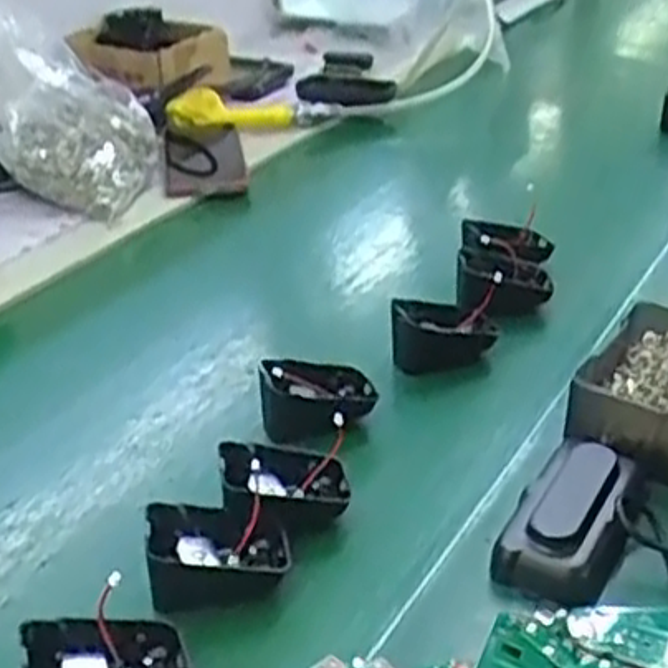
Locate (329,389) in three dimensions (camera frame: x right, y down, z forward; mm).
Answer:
(-3, 34, 618)

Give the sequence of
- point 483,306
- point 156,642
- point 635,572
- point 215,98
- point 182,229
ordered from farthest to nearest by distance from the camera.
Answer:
point 215,98, point 182,229, point 483,306, point 635,572, point 156,642

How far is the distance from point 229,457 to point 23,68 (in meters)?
0.552

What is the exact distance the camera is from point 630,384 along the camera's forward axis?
609 millimetres

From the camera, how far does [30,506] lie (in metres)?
0.564

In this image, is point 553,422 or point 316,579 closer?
point 316,579

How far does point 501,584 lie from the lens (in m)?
0.490

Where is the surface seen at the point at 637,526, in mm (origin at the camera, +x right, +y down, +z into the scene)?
(153, 97, 516)

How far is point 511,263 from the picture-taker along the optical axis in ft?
2.420

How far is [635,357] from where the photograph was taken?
2.051 ft

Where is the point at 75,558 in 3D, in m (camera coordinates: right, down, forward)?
(-0.135, 0.117, 0.534)

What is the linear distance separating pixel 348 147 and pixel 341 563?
71.0cm

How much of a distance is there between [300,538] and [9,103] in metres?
0.577

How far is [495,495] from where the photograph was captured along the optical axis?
0.539 m

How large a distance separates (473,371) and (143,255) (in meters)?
0.391

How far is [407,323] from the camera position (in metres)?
0.665

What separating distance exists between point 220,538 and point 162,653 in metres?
0.075

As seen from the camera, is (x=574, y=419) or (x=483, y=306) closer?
(x=574, y=419)

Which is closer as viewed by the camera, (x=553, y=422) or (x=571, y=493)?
(x=571, y=493)

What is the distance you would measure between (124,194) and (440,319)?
357 mm

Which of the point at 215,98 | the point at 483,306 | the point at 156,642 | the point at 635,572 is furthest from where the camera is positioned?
the point at 215,98

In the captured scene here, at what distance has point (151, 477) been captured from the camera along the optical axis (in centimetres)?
57.9

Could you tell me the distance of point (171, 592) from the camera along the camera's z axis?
1.579 feet
